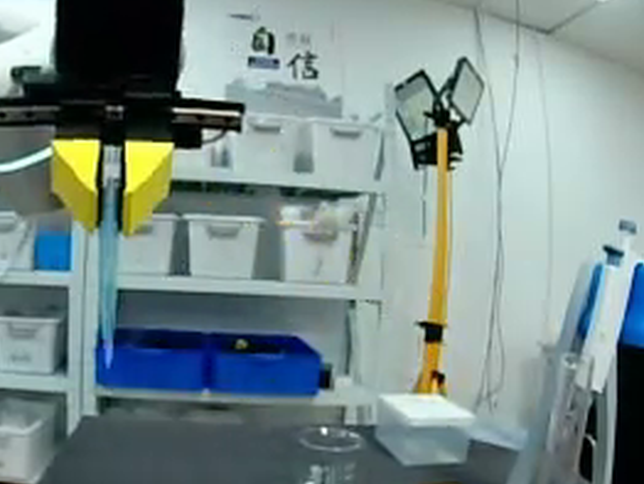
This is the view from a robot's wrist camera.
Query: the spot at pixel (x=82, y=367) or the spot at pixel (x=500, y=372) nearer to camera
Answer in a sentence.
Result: Weighing the spot at pixel (x=82, y=367) against the spot at pixel (x=500, y=372) for camera distance, the nearer is the spot at pixel (x=82, y=367).
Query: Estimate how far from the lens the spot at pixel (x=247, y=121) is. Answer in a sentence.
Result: Relative to the camera, the spot at pixel (x=247, y=121) sits at a depth of 6.5 ft.
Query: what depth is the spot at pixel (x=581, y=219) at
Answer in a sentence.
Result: The spot at pixel (x=581, y=219) is at a depth of 9.7 ft.
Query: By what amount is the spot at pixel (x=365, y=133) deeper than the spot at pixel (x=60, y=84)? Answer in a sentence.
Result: From the viewpoint, the spot at pixel (x=365, y=133) is farther than the spot at pixel (x=60, y=84) by approximately 6.0 ft.
